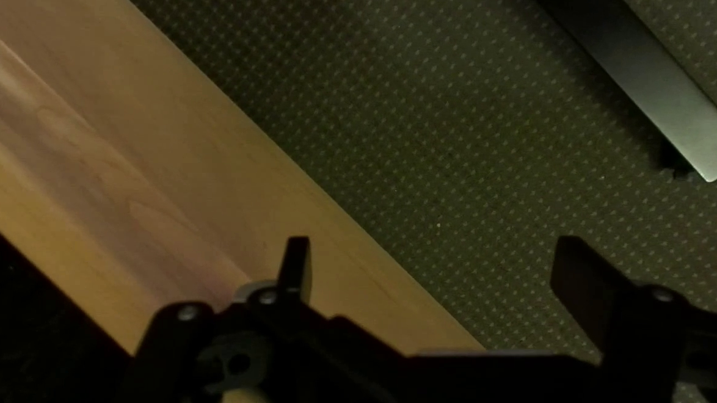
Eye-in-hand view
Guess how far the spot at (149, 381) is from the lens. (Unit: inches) 3.3 inches
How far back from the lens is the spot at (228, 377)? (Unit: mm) 112 millimeters
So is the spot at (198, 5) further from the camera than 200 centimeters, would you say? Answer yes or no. no
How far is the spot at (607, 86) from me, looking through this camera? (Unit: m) 0.790 meters
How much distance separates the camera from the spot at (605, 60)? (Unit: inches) 28.9 inches
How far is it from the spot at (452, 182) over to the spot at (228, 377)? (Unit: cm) 77.9 centimeters
